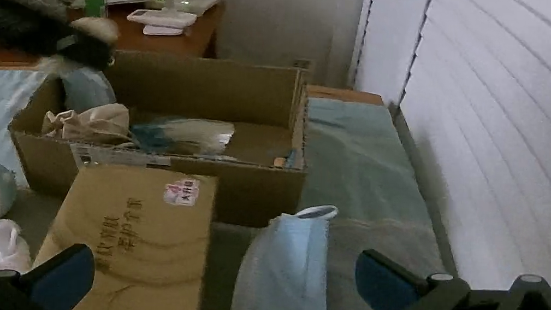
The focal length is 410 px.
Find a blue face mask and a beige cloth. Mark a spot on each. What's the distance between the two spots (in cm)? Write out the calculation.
Blue face mask: pixel (281, 278), depth ≈ 23.0 cm
Beige cloth: pixel (99, 125), depth ≈ 30.6 cm
Difference in the image plane ≈ 16.2 cm
Depth difference = 30.6 − 23.0 = 7.6 cm
Distance = √(difference in the image plane² + depth difference²) = √(16.2² + 7.6²) = 17.9 cm
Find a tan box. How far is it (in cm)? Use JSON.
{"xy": [144, 221], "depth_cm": 22.5}
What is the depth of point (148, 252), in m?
0.209
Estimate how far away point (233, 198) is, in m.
0.283
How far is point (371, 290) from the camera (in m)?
0.124
